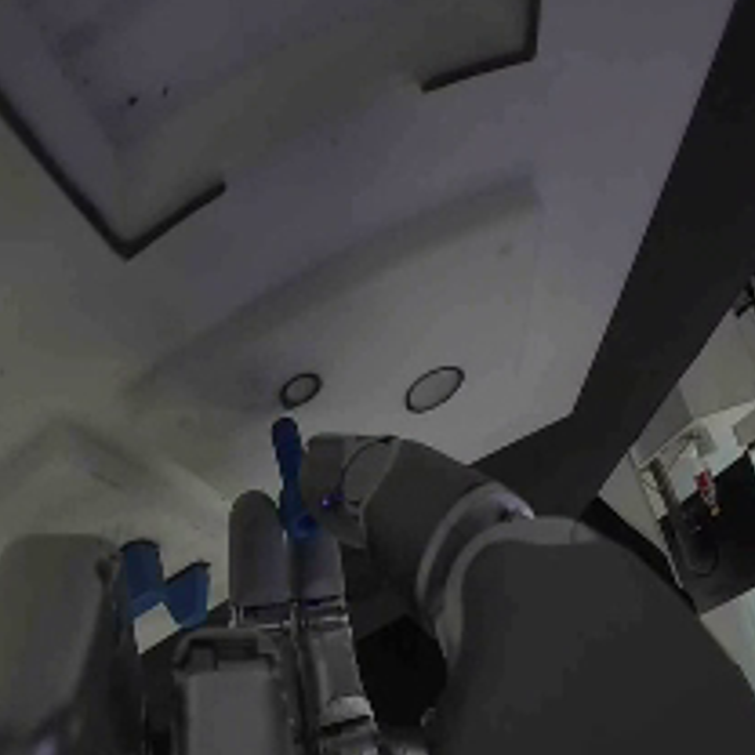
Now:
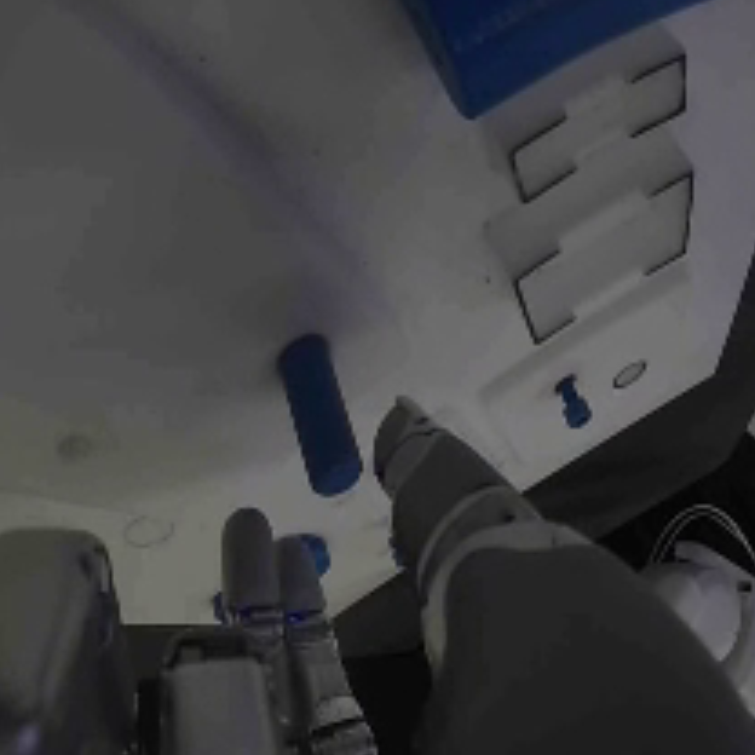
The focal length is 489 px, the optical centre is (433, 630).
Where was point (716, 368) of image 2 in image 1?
[573, 407]
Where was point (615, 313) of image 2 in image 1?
[392, 255]
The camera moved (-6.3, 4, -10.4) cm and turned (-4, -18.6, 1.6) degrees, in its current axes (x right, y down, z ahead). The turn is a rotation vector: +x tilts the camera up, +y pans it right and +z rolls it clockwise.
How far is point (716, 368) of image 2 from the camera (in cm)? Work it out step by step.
Same point in image 1: (573, 407)
Lens distortion: too large to triangulate
Depth by eye ≈ 31.5 cm
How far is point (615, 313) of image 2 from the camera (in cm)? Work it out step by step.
Same point in image 1: (392, 255)
Lens distortion: too large to triangulate
Depth by eye ≈ 19.7 cm
